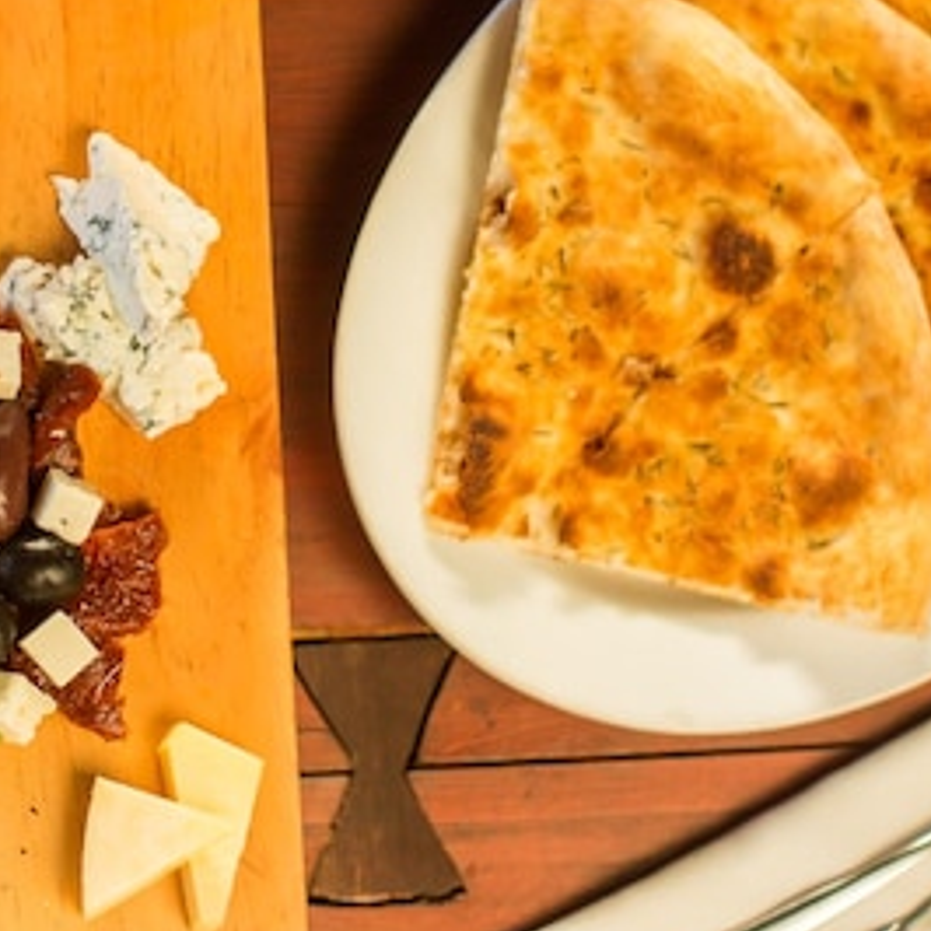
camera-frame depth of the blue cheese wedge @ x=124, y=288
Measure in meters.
0.936 m

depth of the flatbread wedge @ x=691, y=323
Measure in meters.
0.953 m

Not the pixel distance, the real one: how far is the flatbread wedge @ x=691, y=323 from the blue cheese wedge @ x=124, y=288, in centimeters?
15.1 cm

